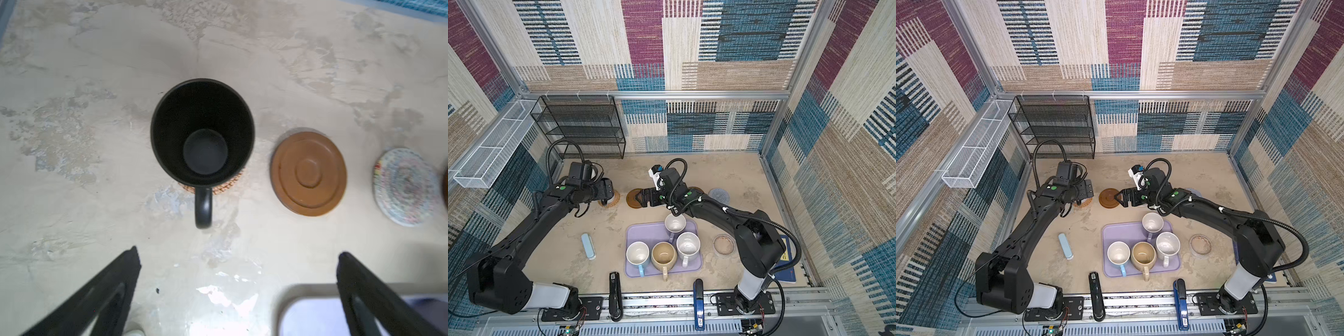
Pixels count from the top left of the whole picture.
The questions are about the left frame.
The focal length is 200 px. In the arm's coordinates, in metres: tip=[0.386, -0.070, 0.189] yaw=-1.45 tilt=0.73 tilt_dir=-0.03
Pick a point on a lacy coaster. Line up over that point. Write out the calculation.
Lacy coaster: pixel (405, 185)
Going straight down, the gripper lands at: (217, 226)
Gap right in the image ≈ 0.277 m
Gap up in the image ≈ 0.048 m
Image right, in the arm's axes = (cos(yaw), sin(yaw)) = (cos(-1.45), sin(-1.45)) = (0.121, -0.993)
Image up, in the arm's axes = (-sin(yaw), cos(yaw)) = (0.993, 0.121)
Move = gap right · image right + gap up · image up = 0.277 · (0.121, -0.993) + 0.048 · (0.993, 0.121) = (0.081, -0.269) m
Target = tip + move = (0.386, -0.070) + (0.081, -0.269) = (0.467, -0.339) m
Length of the move = √(0.081² + (-0.269)²) = 0.281 m
Lined up before moving (within 0.02 m)? 0.281 ≥ 0.02, so no
